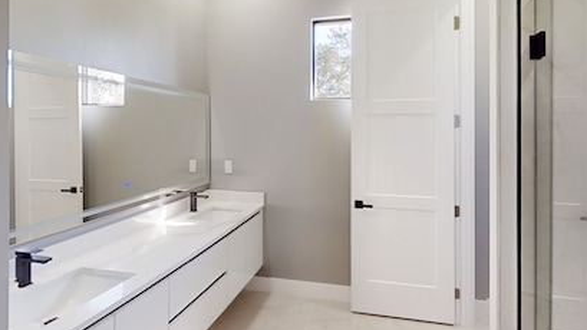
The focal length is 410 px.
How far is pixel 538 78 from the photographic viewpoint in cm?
169

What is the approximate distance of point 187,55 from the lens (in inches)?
131

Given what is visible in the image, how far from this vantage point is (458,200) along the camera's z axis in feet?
9.59

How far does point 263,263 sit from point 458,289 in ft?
5.22

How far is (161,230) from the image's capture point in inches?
105

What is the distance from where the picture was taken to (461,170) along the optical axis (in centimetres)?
293

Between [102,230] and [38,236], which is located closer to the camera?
[38,236]

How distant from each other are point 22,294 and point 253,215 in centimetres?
187

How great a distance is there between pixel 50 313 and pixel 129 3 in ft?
6.11

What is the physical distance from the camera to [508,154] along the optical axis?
1834 millimetres

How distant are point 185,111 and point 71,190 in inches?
55.1

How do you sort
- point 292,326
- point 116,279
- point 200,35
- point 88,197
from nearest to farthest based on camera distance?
point 116,279, point 88,197, point 292,326, point 200,35

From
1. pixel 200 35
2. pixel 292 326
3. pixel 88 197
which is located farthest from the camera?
pixel 200 35

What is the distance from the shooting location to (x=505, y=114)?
186 cm

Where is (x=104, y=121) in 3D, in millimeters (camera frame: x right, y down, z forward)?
(-1048, -240, 2292)

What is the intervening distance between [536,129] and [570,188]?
267 millimetres

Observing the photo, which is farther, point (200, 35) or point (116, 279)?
point (200, 35)

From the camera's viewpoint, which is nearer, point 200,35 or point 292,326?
point 292,326

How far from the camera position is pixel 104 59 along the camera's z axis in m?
2.33

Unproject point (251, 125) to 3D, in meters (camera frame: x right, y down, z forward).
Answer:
(-0.36, -0.34, 3.58)

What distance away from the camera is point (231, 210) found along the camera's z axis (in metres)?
3.30

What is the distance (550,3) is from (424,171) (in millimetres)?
1491

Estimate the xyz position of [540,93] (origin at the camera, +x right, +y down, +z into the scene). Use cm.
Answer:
(100, -29, 169)
